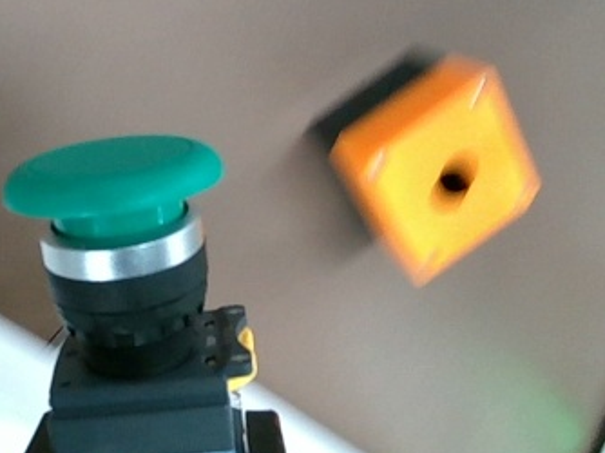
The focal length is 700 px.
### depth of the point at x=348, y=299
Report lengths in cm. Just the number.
43.1

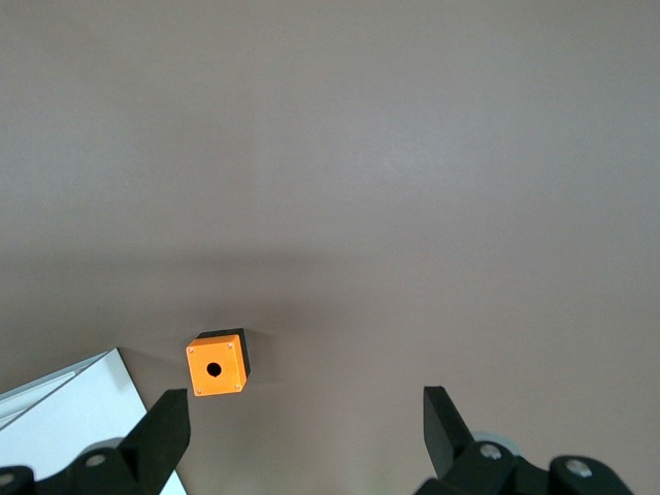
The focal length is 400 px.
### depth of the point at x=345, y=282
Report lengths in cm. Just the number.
62.3

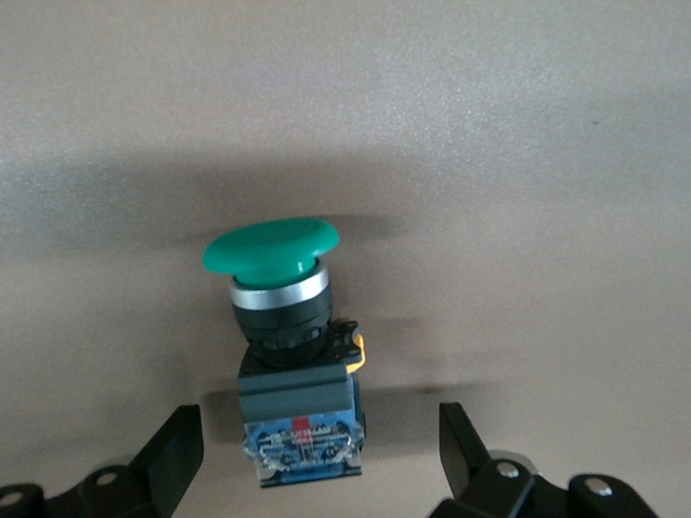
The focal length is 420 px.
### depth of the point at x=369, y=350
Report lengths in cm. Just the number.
14.9

